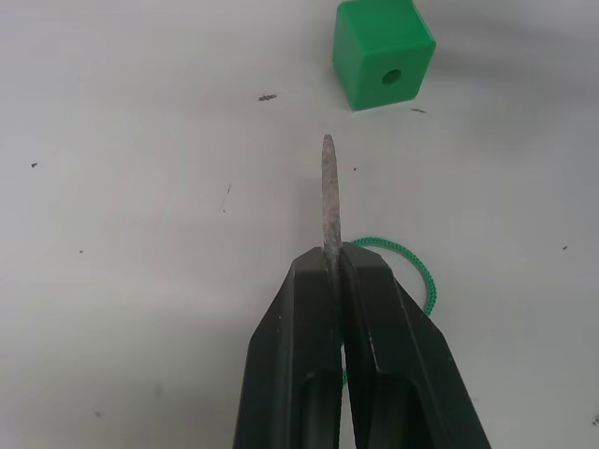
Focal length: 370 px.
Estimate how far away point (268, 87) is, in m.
0.17
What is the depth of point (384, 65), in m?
0.14
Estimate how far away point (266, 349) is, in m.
0.06
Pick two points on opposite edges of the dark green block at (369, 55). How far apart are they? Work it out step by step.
Physical size: about 4.3 cm
Edges: (332, 55), (432, 55)
Size in pixels = 432 - 332 = 100 px
